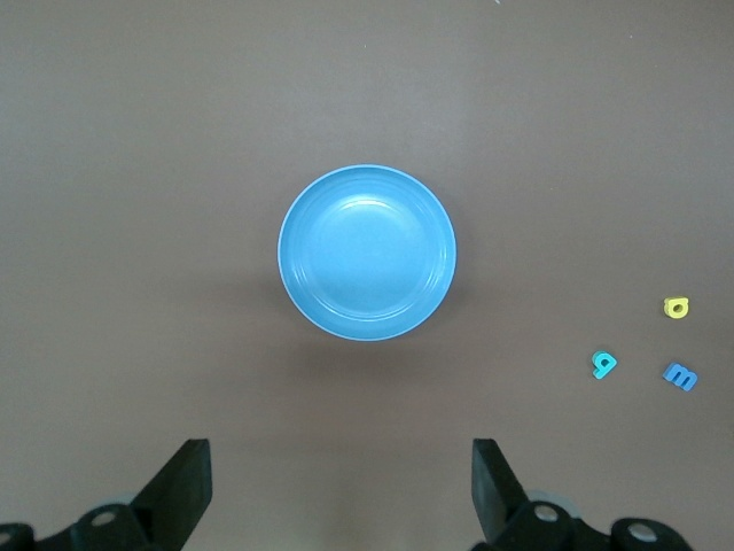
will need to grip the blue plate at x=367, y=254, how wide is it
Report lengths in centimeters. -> approximately 19.7 centimeters
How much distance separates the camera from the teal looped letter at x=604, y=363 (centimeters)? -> approximately 54.2 centimeters
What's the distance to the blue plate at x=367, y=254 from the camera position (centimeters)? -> approximately 51.5 centimeters
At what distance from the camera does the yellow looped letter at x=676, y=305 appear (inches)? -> approximately 20.8 inches
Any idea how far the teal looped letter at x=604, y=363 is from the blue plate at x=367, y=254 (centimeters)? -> approximately 32.0 centimeters
